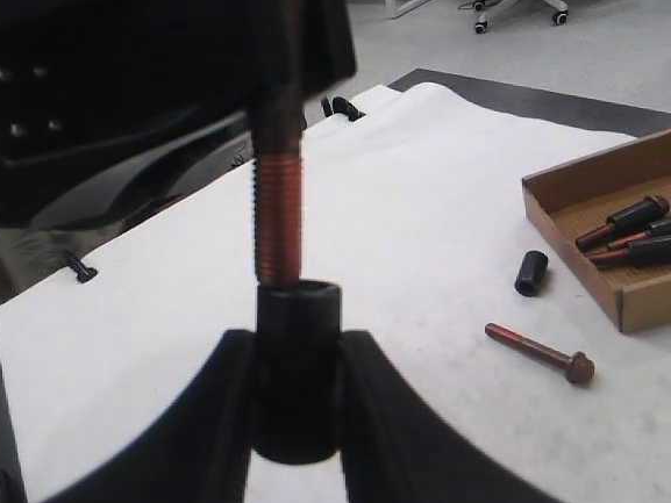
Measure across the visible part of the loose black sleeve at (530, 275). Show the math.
Real size ≈ 3.7 cm
Opposite edges: (524, 295), (539, 251)
Size in the image = √((539 − 524)² + (295 − 251)²) = 46 px
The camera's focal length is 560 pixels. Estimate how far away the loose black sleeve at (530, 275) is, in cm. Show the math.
Depth = focal length × real size / size in the image = 560 × 3.7 / 46 = 45.0 cm
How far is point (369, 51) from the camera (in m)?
3.411
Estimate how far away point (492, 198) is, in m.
0.544
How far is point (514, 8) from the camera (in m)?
3.210
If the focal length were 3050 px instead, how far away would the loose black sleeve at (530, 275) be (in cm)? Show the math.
Depth = focal length × real size / size in the image = 3050 × 3.7 / 46 = 245.3 cm
